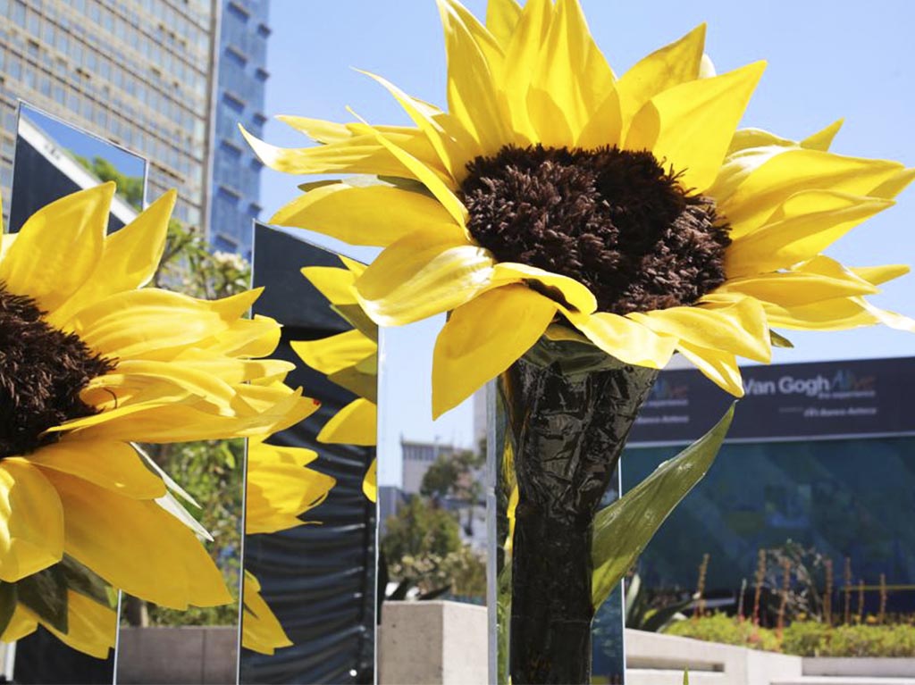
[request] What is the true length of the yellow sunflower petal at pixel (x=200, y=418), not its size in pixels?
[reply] Around 0.36 m, longest side.
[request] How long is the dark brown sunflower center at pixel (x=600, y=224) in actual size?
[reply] 0.34 m.
